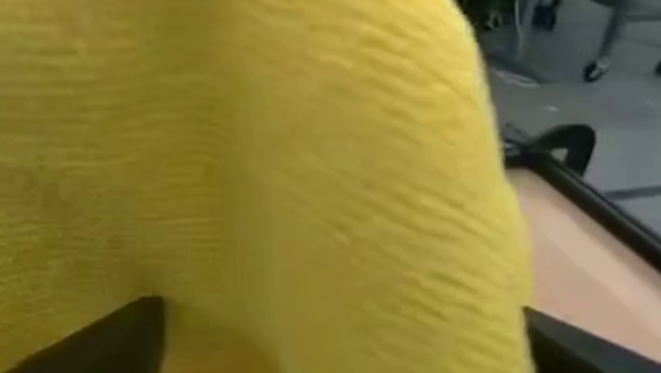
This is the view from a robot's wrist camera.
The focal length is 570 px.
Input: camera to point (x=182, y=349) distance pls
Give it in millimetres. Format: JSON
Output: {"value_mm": 104}
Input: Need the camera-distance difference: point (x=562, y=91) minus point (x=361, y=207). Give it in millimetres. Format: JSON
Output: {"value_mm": 3171}
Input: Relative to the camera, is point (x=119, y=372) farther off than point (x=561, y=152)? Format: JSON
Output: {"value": false}
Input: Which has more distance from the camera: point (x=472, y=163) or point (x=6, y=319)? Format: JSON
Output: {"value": "point (x=6, y=319)"}
